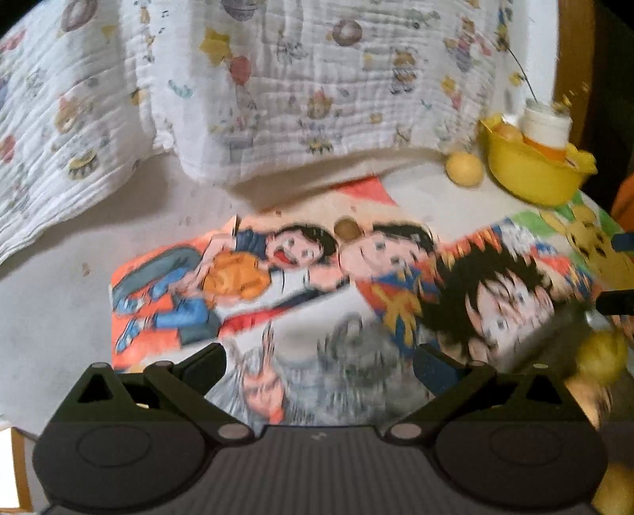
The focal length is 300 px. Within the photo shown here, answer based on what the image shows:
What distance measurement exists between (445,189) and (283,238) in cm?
26.0

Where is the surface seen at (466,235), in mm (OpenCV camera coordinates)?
(180, -48, 325)

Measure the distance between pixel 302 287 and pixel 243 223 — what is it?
12.6cm

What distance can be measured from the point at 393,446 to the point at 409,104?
37.3cm

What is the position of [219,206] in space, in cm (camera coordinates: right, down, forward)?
(-11.7, -7.9, 32.3)

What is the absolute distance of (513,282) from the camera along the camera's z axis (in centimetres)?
26.4

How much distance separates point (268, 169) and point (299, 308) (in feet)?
0.43

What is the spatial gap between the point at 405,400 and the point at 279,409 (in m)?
0.09

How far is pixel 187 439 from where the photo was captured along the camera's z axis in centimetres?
5.2

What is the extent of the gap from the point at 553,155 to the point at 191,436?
1.659ft

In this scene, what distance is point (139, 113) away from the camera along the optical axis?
0.20 meters

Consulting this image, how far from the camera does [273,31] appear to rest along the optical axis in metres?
0.19

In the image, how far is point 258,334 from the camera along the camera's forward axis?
242 millimetres

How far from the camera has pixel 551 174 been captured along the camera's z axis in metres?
0.30

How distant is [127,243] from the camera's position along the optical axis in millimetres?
291

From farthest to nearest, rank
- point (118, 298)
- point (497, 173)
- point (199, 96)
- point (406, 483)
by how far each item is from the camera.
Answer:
point (497, 173) → point (118, 298) → point (199, 96) → point (406, 483)

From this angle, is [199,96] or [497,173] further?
[497,173]

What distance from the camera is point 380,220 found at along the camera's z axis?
13.96 inches

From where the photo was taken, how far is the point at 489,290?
25.7cm

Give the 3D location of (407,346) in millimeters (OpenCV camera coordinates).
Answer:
(71, 58, 225)

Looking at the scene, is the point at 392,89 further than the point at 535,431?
Yes

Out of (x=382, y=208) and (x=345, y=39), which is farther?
(x=382, y=208)

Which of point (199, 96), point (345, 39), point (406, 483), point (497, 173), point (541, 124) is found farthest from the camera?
point (497, 173)
